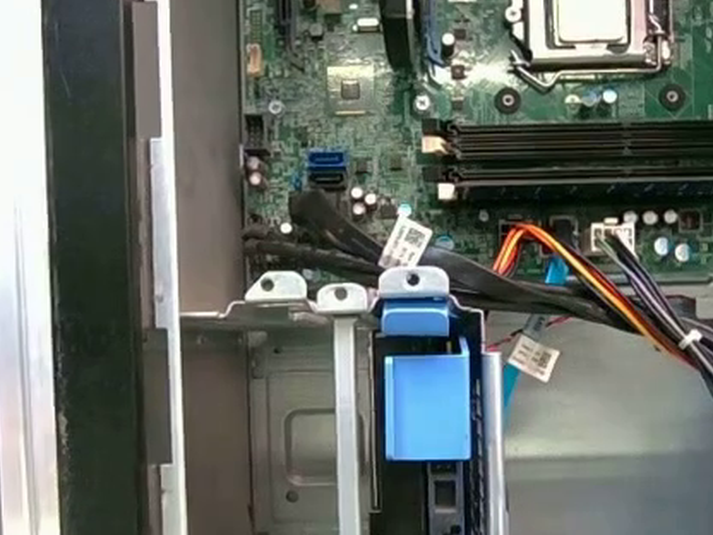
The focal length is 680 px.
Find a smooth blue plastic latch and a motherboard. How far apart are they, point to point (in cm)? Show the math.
Smooth blue plastic latch: pixel (427, 386), depth ≈ 16.9 cm
Motherboard: pixel (465, 86), depth ≈ 30.7 cm
Offset across the image ≈ 13.2 cm
Depth offset = 30.7 - 16.9 = 13.8 cm
Total distance = √(offset across the image² + depth offset²) = √(13.2² + 13.8²) = 19.1 cm
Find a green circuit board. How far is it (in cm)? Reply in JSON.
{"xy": [297, 69], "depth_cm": 30.6}
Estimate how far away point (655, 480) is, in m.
0.33
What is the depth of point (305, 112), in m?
0.31
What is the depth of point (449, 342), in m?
0.18
